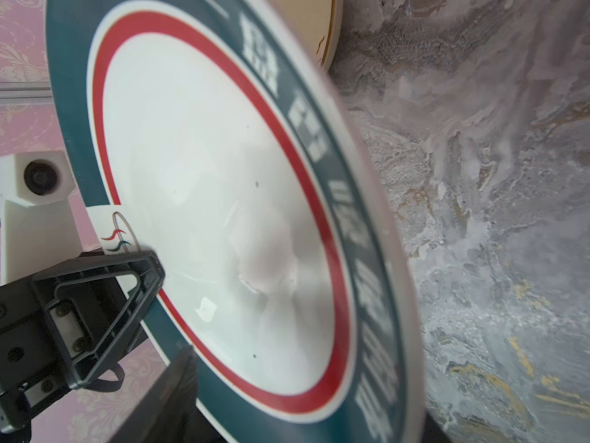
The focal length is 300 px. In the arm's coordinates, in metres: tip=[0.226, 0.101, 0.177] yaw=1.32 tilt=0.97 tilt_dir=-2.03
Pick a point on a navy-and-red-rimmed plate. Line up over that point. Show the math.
Navy-and-red-rimmed plate: at (222, 165)
Spot straight below the gripper: (500, 230)
Gap right in the picture ≈ -0.021 m
Gap up in the picture ≈ 0.055 m
Picture right, in the arm's axes = (cos(yaw), sin(yaw)) = (cos(1.32), sin(1.32)) = (0.248, 0.969)
Picture up, in the arm's axes = (-sin(yaw), cos(yaw)) = (-0.969, 0.248)
Move = gap right × picture right + gap up × picture up = -0.021 × (0.248, 0.969) + 0.055 × (-0.969, 0.248) = (-0.059, -0.007) m
Target = tip + move = (0.226, 0.101) + (-0.059, -0.007) = (0.167, 0.094) m
Length of the move = √((-0.059)² + (-0.007)²) = 0.059 m
Lined up already (within 0.02 m)? 0.059 ≥ 0.02, so no
